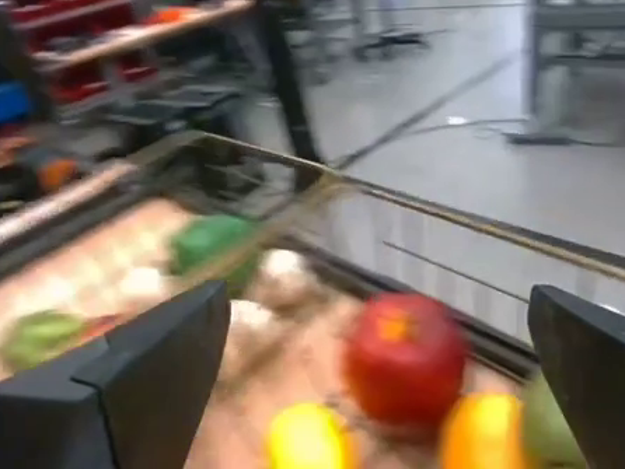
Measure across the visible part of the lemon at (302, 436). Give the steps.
True span ≈ 4.5 cm
Opposite edges: (268, 436), (349, 436)
Span in pixels = 349 - 268 = 81 px
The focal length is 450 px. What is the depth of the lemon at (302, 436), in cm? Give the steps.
Depth = focal length · true span / span in pixels = 450 · 4.5 / 81 = 25.0 cm
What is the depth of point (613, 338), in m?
0.078
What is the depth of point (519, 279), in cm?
154.1
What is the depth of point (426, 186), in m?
2.161
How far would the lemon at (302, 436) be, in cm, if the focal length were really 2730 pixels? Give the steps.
Depth = focal length · true span / span in pixels = 2730 · 4.5 / 81 = 151.7 cm
